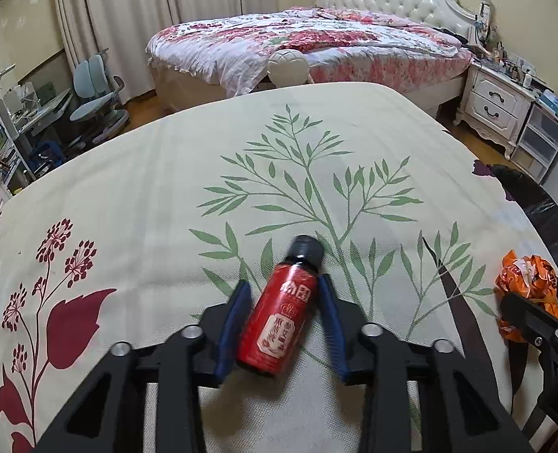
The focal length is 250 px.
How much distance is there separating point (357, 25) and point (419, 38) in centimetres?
37.5

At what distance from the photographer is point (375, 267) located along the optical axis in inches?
5.20

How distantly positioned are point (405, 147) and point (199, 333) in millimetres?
225

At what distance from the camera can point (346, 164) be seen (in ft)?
0.621

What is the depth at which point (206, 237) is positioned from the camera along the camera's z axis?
153 millimetres

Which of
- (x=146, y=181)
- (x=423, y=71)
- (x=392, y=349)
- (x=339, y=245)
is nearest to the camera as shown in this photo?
(x=392, y=349)

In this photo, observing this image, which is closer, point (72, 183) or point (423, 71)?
point (72, 183)

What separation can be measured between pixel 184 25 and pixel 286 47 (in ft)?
5.146

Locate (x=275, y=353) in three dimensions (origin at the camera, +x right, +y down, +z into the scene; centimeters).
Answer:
(-0.1, 5.2, 9.1)

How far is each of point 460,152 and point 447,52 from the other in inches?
52.30

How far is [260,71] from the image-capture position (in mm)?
489

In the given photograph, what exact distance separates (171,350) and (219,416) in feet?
0.181

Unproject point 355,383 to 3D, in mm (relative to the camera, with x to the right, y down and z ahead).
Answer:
(24, 51, 65)

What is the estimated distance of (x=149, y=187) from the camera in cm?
19.2

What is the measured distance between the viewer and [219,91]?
58.7 cm

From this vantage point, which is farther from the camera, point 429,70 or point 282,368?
point 429,70

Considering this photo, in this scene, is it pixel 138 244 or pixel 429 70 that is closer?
pixel 138 244

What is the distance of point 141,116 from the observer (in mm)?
1880

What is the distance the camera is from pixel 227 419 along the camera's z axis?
87mm

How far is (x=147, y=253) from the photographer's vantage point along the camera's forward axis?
14.9 centimetres

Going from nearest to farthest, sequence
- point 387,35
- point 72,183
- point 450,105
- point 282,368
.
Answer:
point 282,368 < point 72,183 < point 387,35 < point 450,105

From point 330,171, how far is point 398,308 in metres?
0.113

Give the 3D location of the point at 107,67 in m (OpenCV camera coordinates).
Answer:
(-1.603, -1.473, 1.499)
